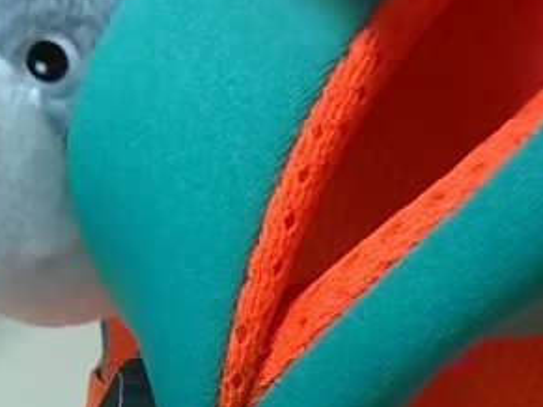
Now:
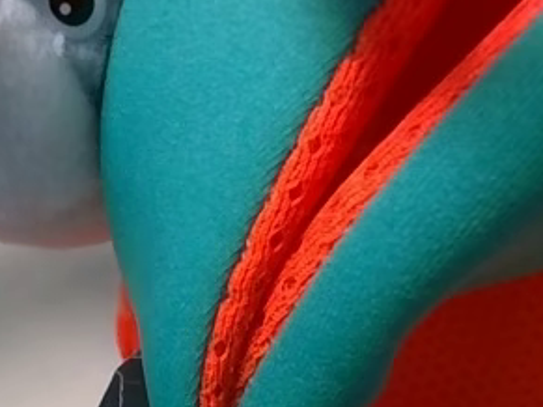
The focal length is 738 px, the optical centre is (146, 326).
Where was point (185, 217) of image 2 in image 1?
moved
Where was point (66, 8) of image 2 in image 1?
moved
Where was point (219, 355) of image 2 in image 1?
moved
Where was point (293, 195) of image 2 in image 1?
moved
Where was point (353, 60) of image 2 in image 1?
moved
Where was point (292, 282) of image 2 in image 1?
moved
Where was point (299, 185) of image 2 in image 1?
moved
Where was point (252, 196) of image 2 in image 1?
moved
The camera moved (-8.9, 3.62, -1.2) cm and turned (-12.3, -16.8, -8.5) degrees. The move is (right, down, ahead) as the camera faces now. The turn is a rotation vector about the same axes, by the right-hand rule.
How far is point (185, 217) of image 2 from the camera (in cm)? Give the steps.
Same point in image 1: it moved, so can't triangulate
Estimated depth: about 9.0 cm
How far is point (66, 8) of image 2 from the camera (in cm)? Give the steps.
Same point in image 1: it moved, so can't triangulate
Estimated depth: about 10.7 cm
